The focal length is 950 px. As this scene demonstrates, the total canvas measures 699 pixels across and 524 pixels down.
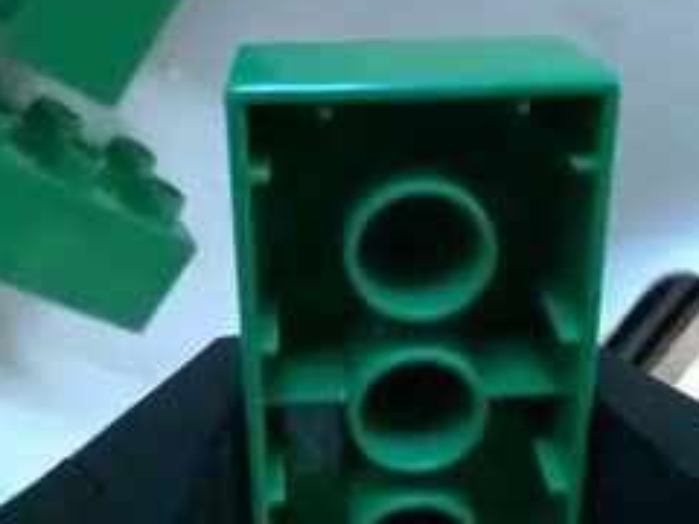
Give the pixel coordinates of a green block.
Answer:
(420, 371)

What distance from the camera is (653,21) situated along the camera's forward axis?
0.181 meters

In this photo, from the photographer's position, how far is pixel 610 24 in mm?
190

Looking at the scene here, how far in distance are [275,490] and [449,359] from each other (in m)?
0.021

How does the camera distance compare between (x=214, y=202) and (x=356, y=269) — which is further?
(x=214, y=202)

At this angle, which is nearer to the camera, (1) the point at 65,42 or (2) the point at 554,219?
(2) the point at 554,219

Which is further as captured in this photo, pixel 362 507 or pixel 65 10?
pixel 65 10

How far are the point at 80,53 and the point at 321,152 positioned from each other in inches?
2.52

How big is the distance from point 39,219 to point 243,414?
0.070 metres

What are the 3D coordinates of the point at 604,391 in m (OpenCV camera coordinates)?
(0.024, 0.012, 0.091)

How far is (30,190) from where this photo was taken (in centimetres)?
14.1

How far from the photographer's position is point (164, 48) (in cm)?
17.5

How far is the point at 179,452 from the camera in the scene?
76mm

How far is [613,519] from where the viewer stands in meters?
0.086

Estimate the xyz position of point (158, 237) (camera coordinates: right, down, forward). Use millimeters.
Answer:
(-32, -4, 155)

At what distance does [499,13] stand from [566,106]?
11.9 centimetres

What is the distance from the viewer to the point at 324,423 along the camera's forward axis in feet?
0.327

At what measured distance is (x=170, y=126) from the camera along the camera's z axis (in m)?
0.184
